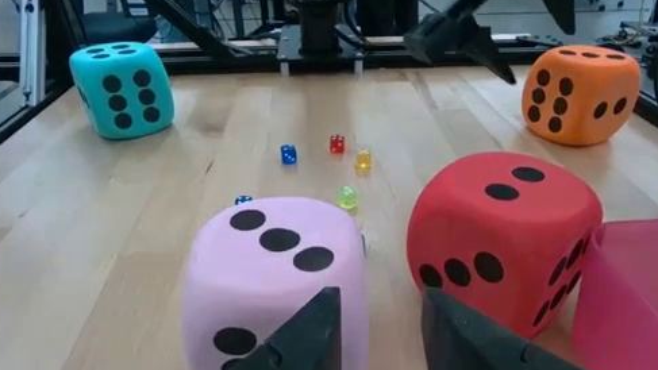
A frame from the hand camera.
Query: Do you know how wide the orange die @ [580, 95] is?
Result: around 106 millimetres
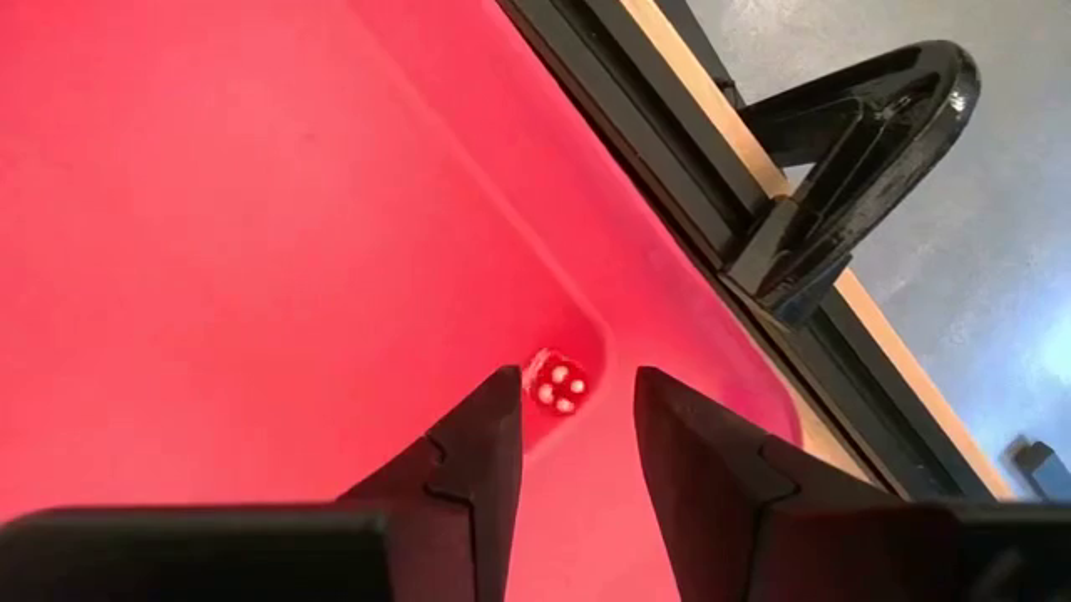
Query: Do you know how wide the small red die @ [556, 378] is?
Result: around 18 millimetres
